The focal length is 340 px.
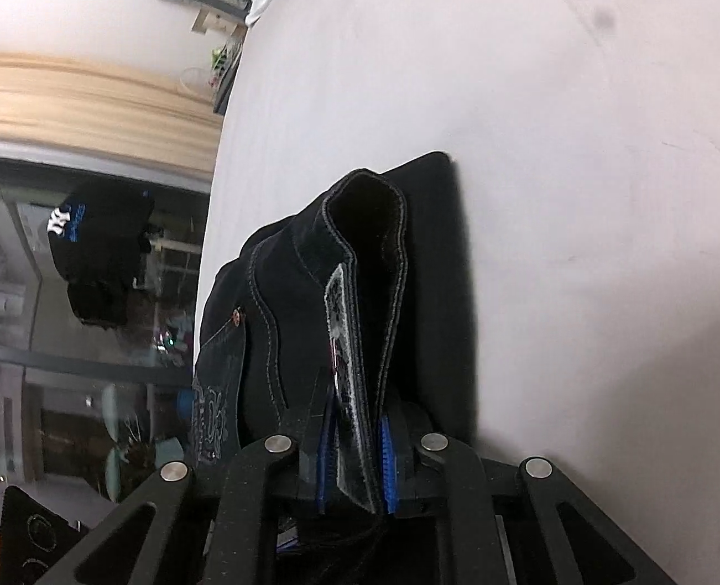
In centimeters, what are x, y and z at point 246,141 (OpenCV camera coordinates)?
(-15.8, -20.9, 42.6)

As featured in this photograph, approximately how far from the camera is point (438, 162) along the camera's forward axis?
4.92 inches

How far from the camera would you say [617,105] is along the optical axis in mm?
64

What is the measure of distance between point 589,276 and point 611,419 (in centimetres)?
3.9

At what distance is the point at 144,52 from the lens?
1.239 m

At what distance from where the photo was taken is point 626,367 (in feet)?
0.213

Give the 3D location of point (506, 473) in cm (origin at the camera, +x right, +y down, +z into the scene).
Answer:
(3.7, 4.5, 7.1)

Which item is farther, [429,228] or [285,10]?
[285,10]

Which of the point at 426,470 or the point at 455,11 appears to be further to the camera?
the point at 455,11

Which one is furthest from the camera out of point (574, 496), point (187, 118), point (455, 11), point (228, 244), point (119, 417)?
point (119, 417)

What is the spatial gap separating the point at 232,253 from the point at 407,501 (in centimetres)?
36.4

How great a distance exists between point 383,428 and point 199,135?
1.780 metres

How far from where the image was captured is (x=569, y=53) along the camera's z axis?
0.247ft

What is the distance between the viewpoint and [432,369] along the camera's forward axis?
0.115 metres

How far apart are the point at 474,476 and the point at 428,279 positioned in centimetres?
7.3

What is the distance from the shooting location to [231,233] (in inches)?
15.72

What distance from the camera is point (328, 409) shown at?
0.096 meters
